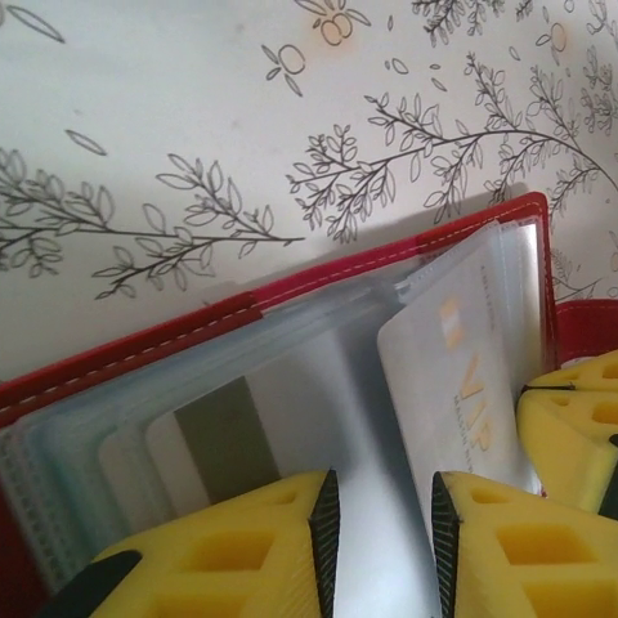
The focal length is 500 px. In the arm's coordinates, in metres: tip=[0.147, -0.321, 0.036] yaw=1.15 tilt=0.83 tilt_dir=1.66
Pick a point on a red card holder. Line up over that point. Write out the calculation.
Red card holder: at (1, 585)
Where the gripper would land: (339, 472)
Error right in the picture ≈ -0.057 m
Error up in the picture ≈ -0.002 m
Picture right, in the arm's axes = (cos(yaw), sin(yaw)) = (cos(1.15), sin(1.15)) = (0.408, 0.913)
Picture up, in the arm's axes = (-sin(yaw), cos(yaw)) = (-0.913, 0.408)
Move = error right * picture right + error up * picture up = -0.057 * (0.408, 0.913) + (-0.002) * (-0.913, 0.408) = (-0.021, -0.053) m
Target = tip + move = (0.147, -0.321) + (-0.021, -0.053) = (0.126, -0.374) m
Distance to move = sqrt((-0.021)^2 + (-0.053)^2) = 0.057 m
Lined up already (within 0.02 m)? 0.057 >= 0.02, so no
